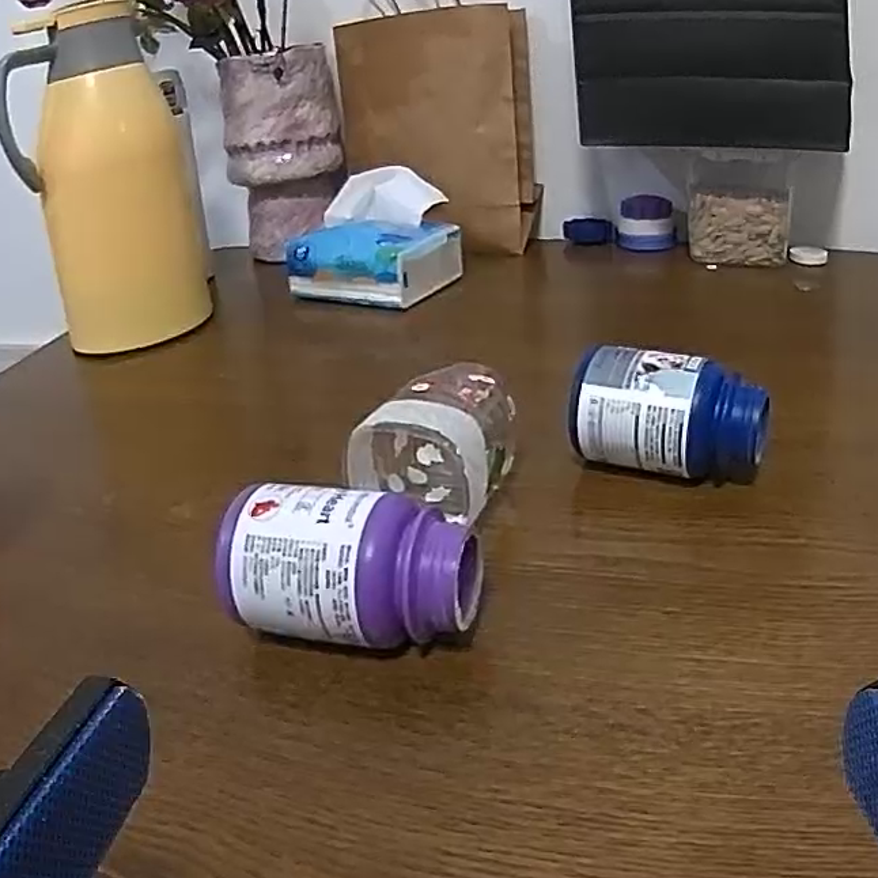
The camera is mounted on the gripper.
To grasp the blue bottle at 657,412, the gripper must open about 2.4 inches.
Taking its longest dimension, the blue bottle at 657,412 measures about 4.0 inches.
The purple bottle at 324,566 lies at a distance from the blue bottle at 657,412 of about 7.4 inches.
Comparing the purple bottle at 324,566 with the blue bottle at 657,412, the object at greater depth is the blue bottle.
